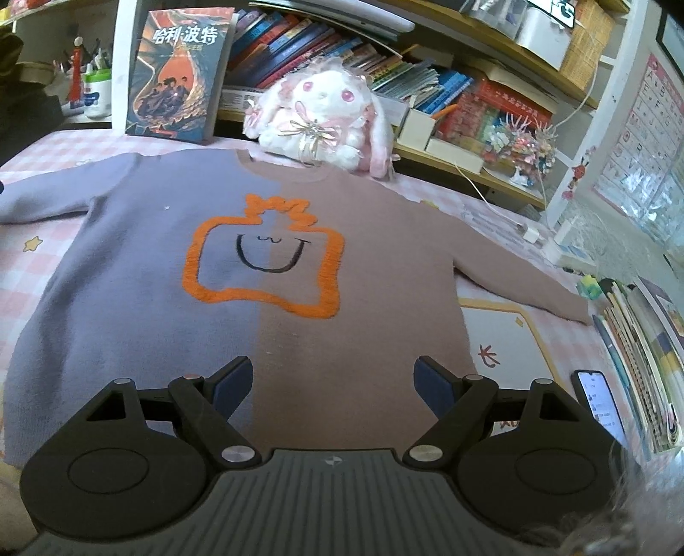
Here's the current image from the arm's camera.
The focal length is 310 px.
What depth does the camera see the point at (288, 193) at? (Unit: centimeters) Round it.

about 37 cm

Can you see the whole sweater? Reply YES or NO.

YES

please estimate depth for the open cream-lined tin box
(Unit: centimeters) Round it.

This photo doesn't show any open cream-lined tin box.

Give a pixel on a plush rabbit, and its distance along the optical axis in centimeters.

(325, 116), 41 cm

